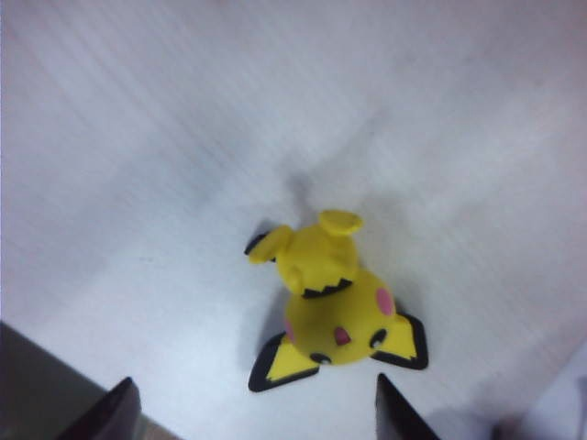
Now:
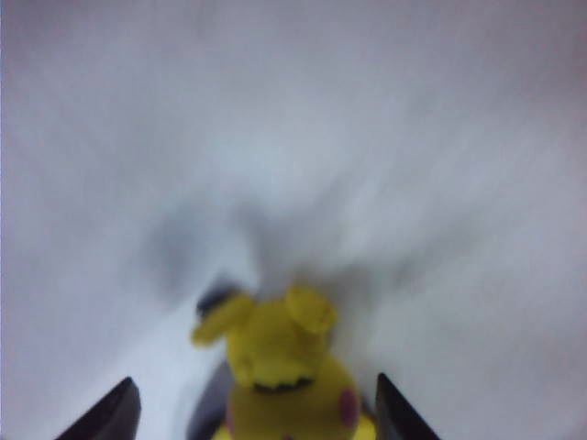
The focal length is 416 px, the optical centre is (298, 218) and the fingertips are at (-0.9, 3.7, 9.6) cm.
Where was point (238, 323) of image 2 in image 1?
[284, 245]
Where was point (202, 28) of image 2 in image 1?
out of view
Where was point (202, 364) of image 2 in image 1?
[260, 292]
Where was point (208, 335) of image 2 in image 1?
[261, 257]
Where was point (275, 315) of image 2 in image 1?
[314, 234]
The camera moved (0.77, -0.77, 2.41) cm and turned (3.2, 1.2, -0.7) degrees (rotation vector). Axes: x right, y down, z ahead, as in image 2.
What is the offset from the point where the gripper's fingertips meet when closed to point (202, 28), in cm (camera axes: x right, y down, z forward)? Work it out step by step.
In image 1: out of view, so can't triangulate
Depth by eye ≈ 9.2 cm
Right of the camera = (x - centre x) * depth / focal length = (202 - 298) * 9.2 / 416 = -2.1 cm
Down from the camera = (y - centre y) * depth / focal length = (28 - 218) * 9.2 / 416 = -4.2 cm
From the fingertips = (right, down, depth) - fingertips = (-2.1, -4.2, 9.2) - (-0.9, 3.7, 9.6) = (-1.2, -7.9, -0.4) cm
Would closing now pinch that exact spot? no
